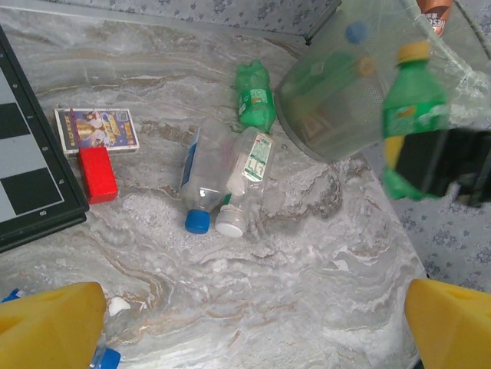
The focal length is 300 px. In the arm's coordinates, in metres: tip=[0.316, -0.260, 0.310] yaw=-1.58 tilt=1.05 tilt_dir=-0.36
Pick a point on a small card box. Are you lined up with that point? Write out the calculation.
Small card box: pixel (96, 129)
Going straight down, the gripper lands at: (109, 334)
Offset right in the image ≈ -0.069 m
Offset up in the image ≈ 0.225 m
Image right, in the arm's axes = (cos(yaw), sin(yaw)) = (cos(-1.58), sin(-1.58)) = (-0.009, -1.000)
Image up, in the arm's axes = (-sin(yaw), cos(yaw)) = (1.000, -0.009)
Move = offset right · image right + offset up · image up = -0.069 · (-0.009, -1.000) + 0.225 · (1.000, -0.009) = (0.226, 0.067) m
Target = tip + move = (0.316, -0.260) + (0.226, 0.067) = (0.542, -0.193) m
Length of the move = √(0.226² + 0.067²) = 0.236 m
Lined up (within 0.02 m)? 0.236 ≥ 0.02, so no
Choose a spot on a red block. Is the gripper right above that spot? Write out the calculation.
Red block: pixel (97, 173)
Going straight down, the gripper lands at: (109, 334)
Offset right in the image ≈ -0.053 m
Offset up in the image ≈ 0.162 m
Image right, in the arm's axes = (cos(yaw), sin(yaw)) = (cos(-1.58), sin(-1.58)) = (-0.009, -1.000)
Image up, in the arm's axes = (-sin(yaw), cos(yaw)) = (1.000, -0.009)
Move = offset right · image right + offset up · image up = -0.053 · (-0.009, -1.000) + 0.162 · (1.000, -0.009) = (0.162, 0.052) m
Target = tip + move = (0.316, -0.260) + (0.162, 0.052) = (0.478, -0.208) m
Length of the move = √(0.162² + 0.052²) = 0.170 m
Lined up (within 0.02 m)? 0.170 ≥ 0.02, so no
